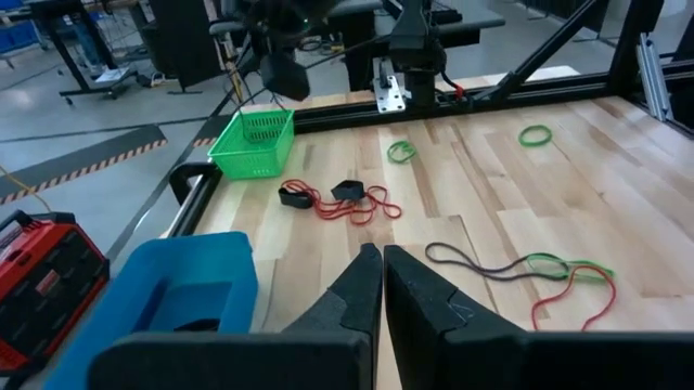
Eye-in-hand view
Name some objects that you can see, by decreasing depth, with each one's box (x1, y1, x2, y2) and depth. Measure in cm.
- blue plastic bin: [9, 22, 38, 49]; 473.4 cm
- red black power station: [0, 210, 110, 376]; 133.6 cm
- green plastic basket: [208, 110, 294, 180]; 66.5 cm
- green cord: [387, 141, 416, 164]; 58.0 cm
- black velcro strap: [279, 187, 313, 209]; 49.1 cm
- red cord: [282, 179, 402, 225]; 48.4 cm
- black velcro strap: [331, 180, 365, 202]; 48.2 cm
- blue plastic bin: [44, 232, 258, 390]; 39.8 cm
- black cord: [425, 242, 570, 282]; 36.7 cm
- green cord: [527, 253, 616, 282]; 35.0 cm

